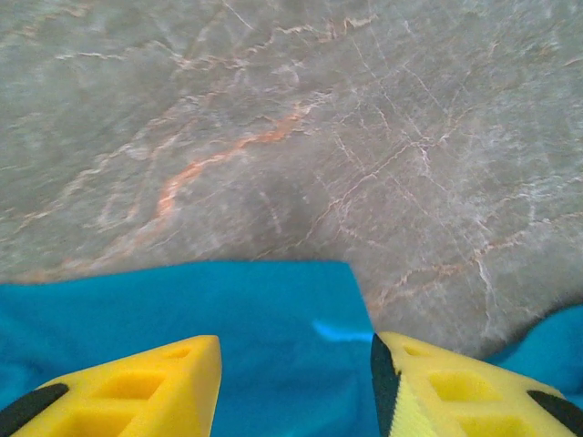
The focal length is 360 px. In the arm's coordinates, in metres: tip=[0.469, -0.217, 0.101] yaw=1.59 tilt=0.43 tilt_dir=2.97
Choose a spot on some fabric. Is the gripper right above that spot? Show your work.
Fabric: pixel (290, 322)
Spot straight below the gripper: (279, 288)
Gap right in the image ≈ 0.005 m
Gap up in the image ≈ -0.016 m
Image right, in the arm's axes = (cos(yaw), sin(yaw)) = (cos(1.59), sin(1.59)) = (-0.019, 1.000)
Image up, in the arm's axes = (-sin(yaw), cos(yaw)) = (-1.000, -0.019)
Move = gap right * image right + gap up * image up = 0.005 * (-0.019, 1.000) + (-0.016) * (-1.000, -0.019) = (0.016, 0.005) m
Goal = tip + move = (0.469, -0.217) + (0.016, 0.005) = (0.485, -0.212) m
Length of the move = sqrt(0.016^2 + 0.005^2) = 0.017 m
Lined up (within 0.02 m)? 0.017 < 0.02, so yes
